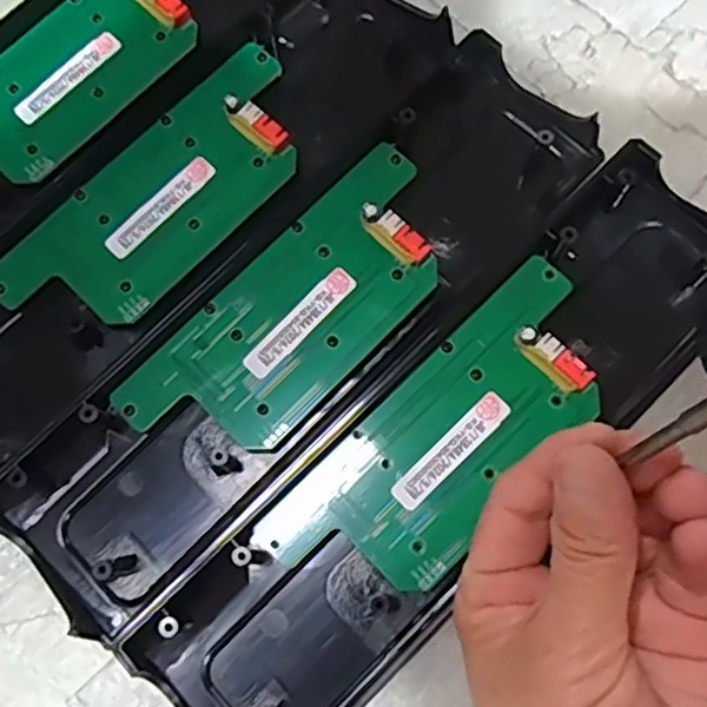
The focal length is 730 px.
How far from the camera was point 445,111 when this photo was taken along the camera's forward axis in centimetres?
28.8

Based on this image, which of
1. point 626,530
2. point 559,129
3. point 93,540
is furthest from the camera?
point 559,129

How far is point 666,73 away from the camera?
292 mm

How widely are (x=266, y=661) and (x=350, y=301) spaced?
0.125 meters

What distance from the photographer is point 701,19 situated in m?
0.297

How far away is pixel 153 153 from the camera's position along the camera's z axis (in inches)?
10.94

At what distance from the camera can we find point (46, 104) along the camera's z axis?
284 mm

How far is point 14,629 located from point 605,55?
0.307m

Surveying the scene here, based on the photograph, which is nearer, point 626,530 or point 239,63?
point 626,530

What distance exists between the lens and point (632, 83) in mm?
292

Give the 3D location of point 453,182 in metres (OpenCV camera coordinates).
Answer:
(0.039, -0.067, 0.285)

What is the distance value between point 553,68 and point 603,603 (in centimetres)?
21.4

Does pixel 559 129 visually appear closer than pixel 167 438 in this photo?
No

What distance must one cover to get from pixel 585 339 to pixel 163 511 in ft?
0.525

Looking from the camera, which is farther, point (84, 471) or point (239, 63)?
point (239, 63)

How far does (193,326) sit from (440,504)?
0.347ft

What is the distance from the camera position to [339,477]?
9.69 inches

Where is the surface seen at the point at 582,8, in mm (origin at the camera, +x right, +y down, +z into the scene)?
(93, -140, 300)

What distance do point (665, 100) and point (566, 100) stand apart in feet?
0.125

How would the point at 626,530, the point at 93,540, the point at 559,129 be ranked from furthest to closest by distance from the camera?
the point at 559,129 > the point at 93,540 > the point at 626,530

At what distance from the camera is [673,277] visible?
268 millimetres

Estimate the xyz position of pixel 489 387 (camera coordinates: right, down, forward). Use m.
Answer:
(0.047, 0.012, 0.253)

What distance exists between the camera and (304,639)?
0.240m
